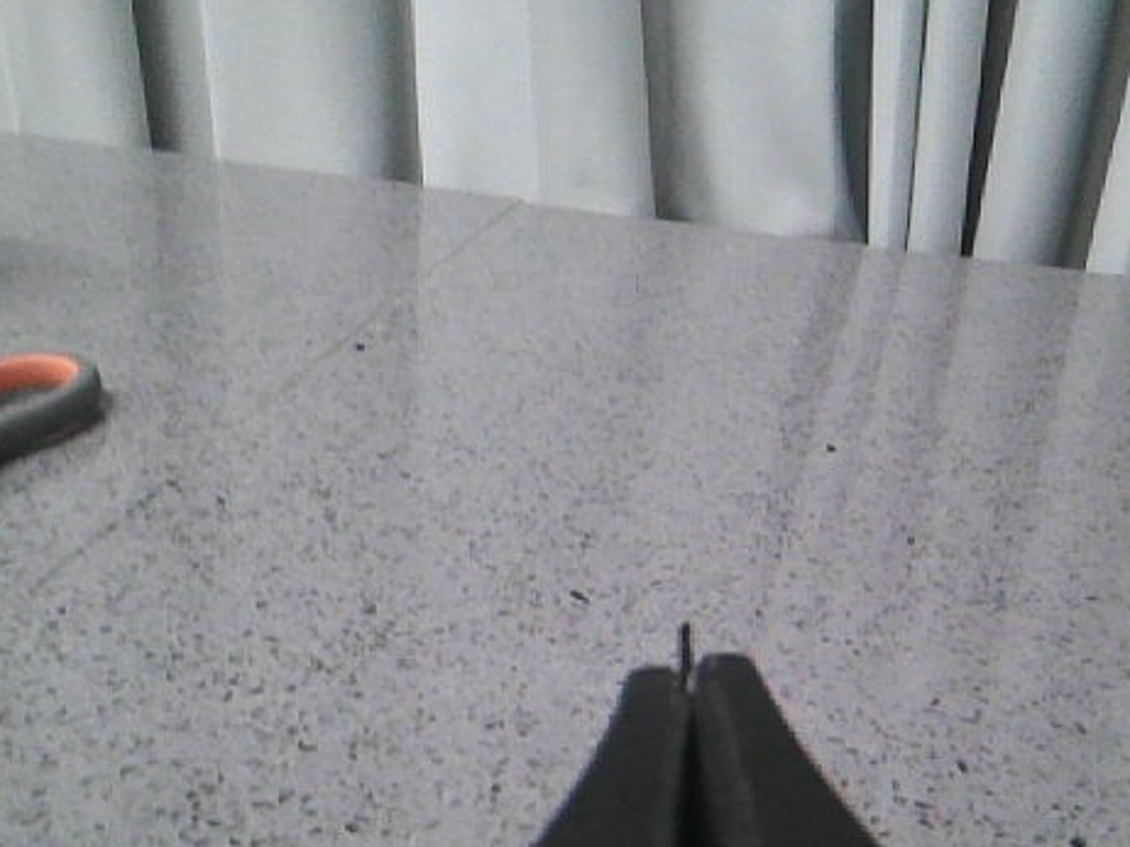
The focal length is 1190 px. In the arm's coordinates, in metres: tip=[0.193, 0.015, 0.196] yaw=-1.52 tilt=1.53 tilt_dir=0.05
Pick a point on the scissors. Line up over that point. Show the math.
Scissors: at (18, 402)
Where the gripper would land: below the picture
Error right in the picture ~ -0.201 m
Error up in the picture ~ 0.244 m
Picture right, in the arm's axes = (cos(yaw), sin(yaw)) = (cos(-1.52), sin(-1.52)) = (0.051, -0.999)
Picture up, in the arm's axes = (-sin(yaw), cos(yaw)) = (0.999, 0.051)
Move = error right * picture right + error up * picture up = -0.201 * (0.051, -0.999) + 0.244 * (0.999, 0.051) = (0.234, 0.213) m
Goal = tip + move = (0.193, 0.015) + (0.234, 0.213) = (0.427, 0.228) m
Distance to move = sqrt(0.234**2 + 0.213**2) = 0.316 m
Lined up to begin with (within 0.02 m)? 0.316 >= 0.02, so no
